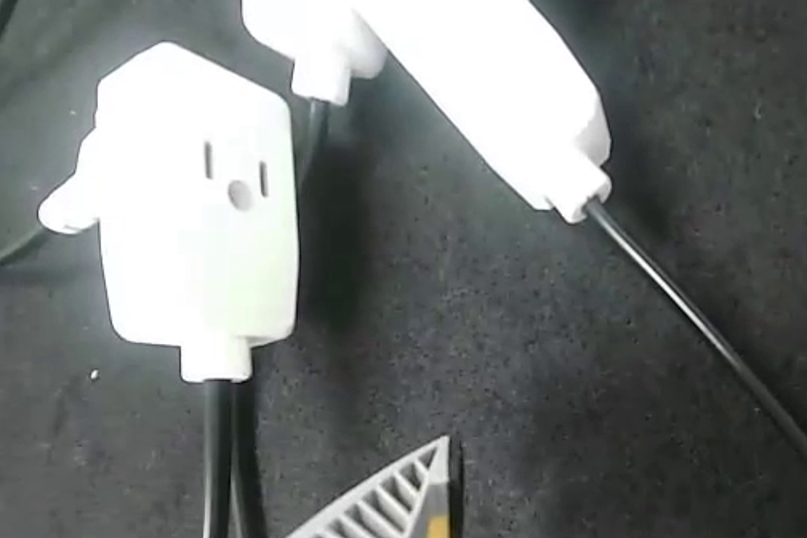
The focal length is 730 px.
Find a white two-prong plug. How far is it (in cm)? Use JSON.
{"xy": [184, 165], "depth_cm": 12.3}
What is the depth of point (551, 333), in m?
0.138
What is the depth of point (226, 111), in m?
0.130
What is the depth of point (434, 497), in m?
0.110
